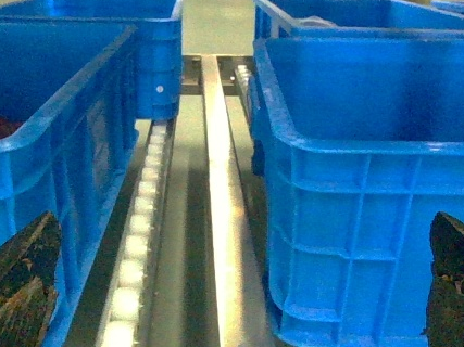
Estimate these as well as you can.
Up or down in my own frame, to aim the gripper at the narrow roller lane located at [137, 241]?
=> down
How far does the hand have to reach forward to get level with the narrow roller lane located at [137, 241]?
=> 248 mm
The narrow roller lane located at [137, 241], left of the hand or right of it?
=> left
